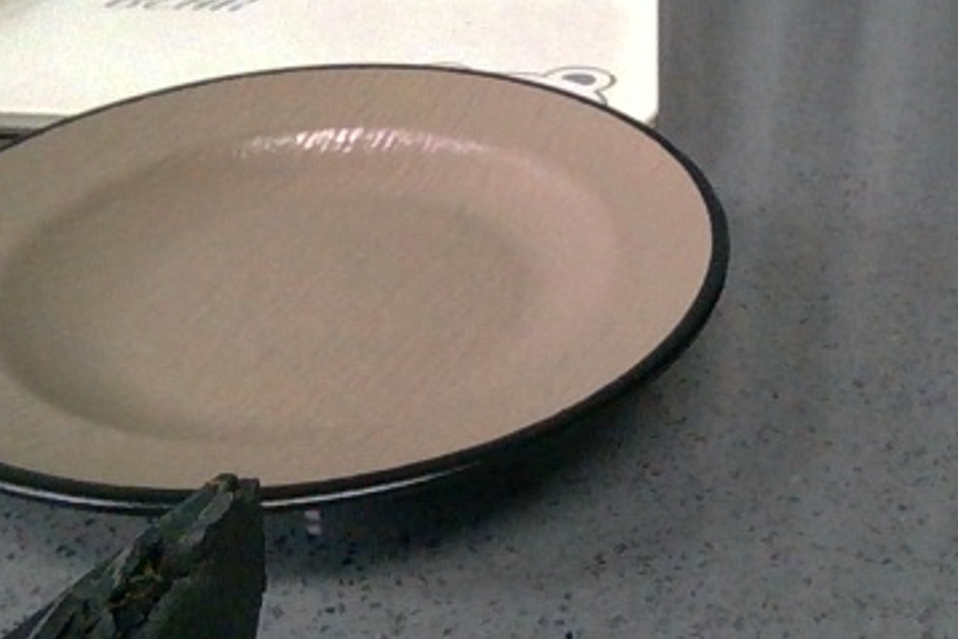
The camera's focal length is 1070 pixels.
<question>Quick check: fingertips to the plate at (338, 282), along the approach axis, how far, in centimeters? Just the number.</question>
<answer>20.0</answer>
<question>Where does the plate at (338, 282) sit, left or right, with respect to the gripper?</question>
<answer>left</answer>
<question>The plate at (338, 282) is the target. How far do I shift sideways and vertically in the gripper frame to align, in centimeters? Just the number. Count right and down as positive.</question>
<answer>[-8.4, 9.4]</answer>
